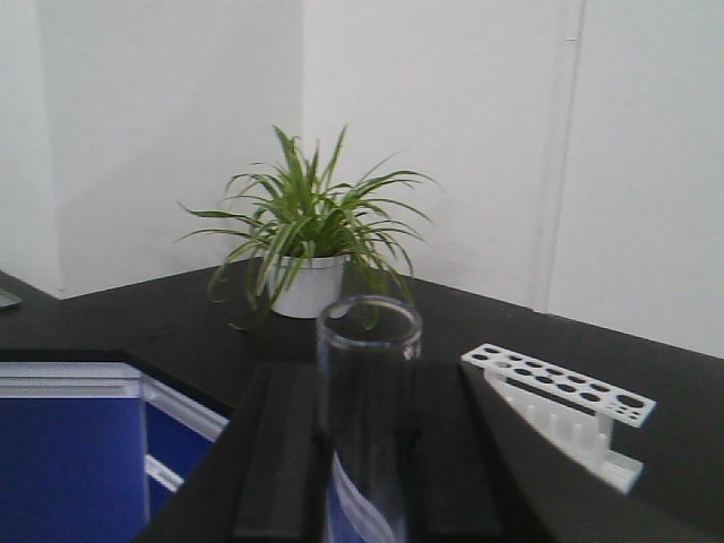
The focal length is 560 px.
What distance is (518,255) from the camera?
1.27m

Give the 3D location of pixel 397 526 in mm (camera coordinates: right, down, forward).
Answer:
(7, 48, 100)

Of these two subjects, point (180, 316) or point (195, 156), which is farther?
point (195, 156)

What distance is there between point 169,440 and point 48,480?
25.3cm

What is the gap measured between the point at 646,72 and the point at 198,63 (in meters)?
0.94

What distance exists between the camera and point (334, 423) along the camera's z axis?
97 millimetres

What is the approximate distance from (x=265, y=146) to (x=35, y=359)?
0.79m

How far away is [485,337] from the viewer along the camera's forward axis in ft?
3.56

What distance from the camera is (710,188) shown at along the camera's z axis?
1027 millimetres

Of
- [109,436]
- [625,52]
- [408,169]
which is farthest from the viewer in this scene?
[408,169]

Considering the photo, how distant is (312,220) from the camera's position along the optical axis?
106.1 centimetres

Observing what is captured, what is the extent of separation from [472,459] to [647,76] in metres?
1.16

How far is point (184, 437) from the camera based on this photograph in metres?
0.93

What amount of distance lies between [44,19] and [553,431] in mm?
1087

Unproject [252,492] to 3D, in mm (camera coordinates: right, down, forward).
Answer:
(-14, 32, 75)

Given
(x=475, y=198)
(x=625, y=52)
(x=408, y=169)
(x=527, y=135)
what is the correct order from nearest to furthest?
(x=625, y=52) → (x=527, y=135) → (x=475, y=198) → (x=408, y=169)

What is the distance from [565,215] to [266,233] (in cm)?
63.1

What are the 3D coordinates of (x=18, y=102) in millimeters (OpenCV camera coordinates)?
(-670, -301, 1102)

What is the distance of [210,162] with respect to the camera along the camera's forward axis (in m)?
1.37

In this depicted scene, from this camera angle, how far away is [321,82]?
1.53 m

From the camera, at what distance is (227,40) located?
4.401 ft

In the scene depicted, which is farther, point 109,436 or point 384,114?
point 384,114

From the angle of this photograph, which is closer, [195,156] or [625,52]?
[625,52]
